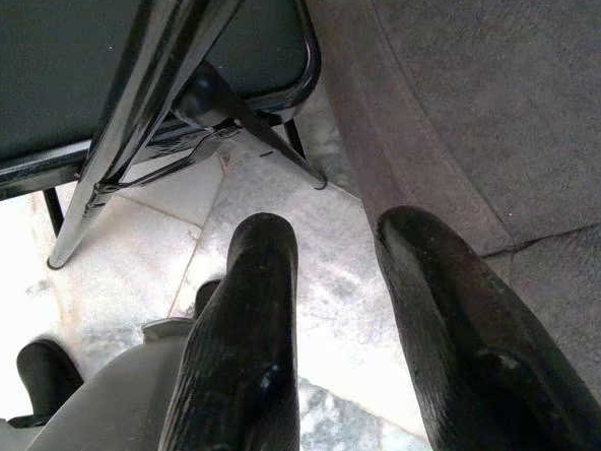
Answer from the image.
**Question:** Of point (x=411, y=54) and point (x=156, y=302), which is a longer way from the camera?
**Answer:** I'd go with point (x=156, y=302).

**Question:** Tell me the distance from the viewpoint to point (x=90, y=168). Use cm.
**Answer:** I'd estimate 22.5cm.

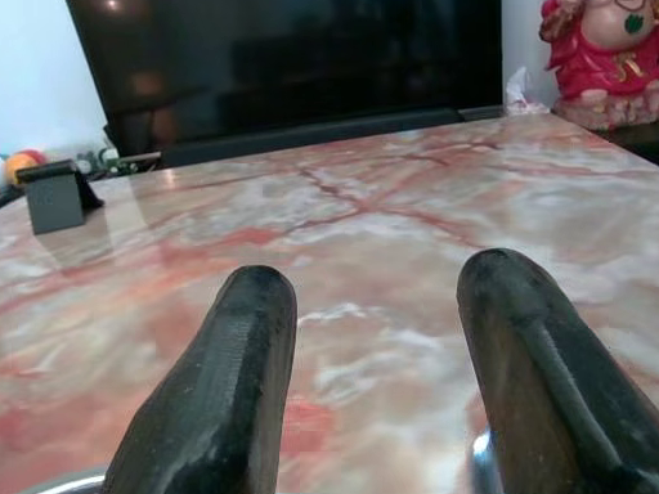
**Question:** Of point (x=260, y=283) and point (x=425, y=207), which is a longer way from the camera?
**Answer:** I'd go with point (x=425, y=207).

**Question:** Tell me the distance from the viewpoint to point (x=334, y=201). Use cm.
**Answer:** I'd estimate 55.6cm.

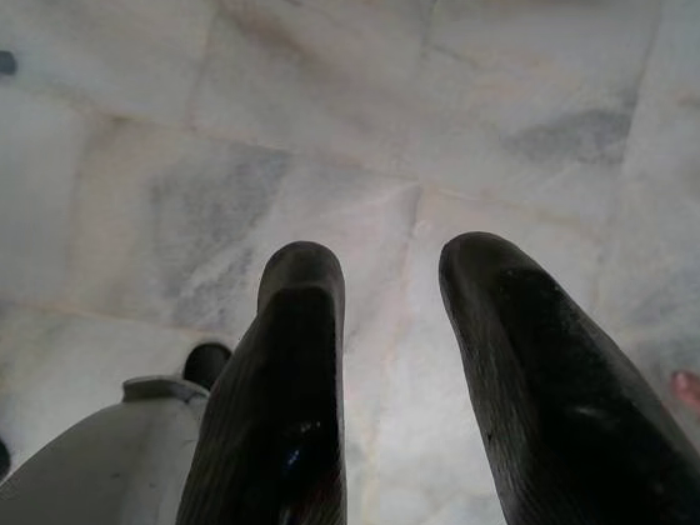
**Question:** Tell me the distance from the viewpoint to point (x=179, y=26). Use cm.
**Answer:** I'd estimate 61.5cm.

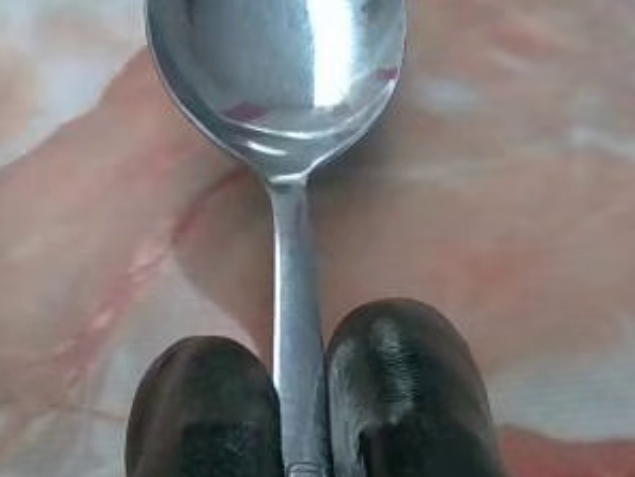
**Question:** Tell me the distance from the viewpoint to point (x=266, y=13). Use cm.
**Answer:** I'd estimate 14.4cm.

